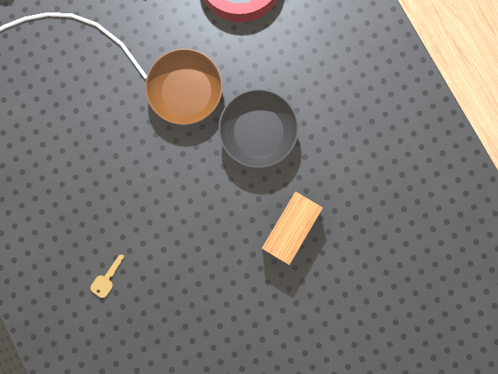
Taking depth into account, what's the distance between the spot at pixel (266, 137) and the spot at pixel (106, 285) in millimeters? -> 256 mm
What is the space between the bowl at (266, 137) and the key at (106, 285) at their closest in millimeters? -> 172 mm
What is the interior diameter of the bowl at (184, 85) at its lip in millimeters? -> 88 mm
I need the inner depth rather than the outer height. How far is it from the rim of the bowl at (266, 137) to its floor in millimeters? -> 21 mm
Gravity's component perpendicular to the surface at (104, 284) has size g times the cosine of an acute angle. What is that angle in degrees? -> 0 deg
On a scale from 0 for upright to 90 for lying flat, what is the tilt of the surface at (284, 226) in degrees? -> 90 deg
